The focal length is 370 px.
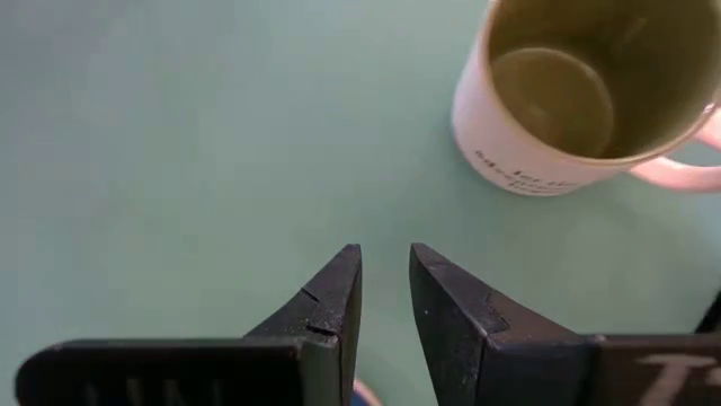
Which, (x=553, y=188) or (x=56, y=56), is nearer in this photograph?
(x=553, y=188)

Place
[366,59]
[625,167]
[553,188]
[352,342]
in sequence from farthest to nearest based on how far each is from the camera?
[366,59] > [553,188] > [625,167] > [352,342]

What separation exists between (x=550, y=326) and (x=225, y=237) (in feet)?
0.765

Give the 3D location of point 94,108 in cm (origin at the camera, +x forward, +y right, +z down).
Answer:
(28.9, -21.3, -7.6)

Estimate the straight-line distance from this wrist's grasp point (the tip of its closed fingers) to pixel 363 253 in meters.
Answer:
0.132

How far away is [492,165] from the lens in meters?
0.192

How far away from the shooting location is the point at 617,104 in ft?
0.698

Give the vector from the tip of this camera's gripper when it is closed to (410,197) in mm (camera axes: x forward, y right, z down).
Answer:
(130, 22, -23)

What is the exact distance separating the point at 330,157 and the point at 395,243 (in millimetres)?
73

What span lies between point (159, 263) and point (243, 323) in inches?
3.08

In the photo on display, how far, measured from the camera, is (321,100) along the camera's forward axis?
0.845 feet

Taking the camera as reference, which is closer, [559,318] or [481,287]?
[481,287]

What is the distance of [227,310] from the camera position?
0.251 meters

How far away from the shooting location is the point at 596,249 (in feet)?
0.713

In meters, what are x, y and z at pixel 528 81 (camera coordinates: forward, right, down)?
(0.232, 0.108, -0.078)

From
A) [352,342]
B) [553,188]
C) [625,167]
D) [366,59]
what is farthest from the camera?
[366,59]

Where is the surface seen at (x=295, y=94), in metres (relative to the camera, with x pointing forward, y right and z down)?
(0.261, -0.046, -0.079)

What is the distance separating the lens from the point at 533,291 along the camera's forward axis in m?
0.220

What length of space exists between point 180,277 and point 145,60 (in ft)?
0.567

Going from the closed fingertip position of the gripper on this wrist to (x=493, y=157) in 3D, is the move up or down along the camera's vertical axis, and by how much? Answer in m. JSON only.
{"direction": "up", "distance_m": 0.042}

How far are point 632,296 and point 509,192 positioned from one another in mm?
91

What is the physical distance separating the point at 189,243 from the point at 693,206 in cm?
32.2

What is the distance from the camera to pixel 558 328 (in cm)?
6.2

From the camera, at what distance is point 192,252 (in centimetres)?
26.1

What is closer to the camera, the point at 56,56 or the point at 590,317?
the point at 590,317

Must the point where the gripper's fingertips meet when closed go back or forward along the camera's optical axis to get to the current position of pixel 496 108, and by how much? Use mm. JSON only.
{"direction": "forward", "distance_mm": 47}

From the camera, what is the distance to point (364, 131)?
250 millimetres
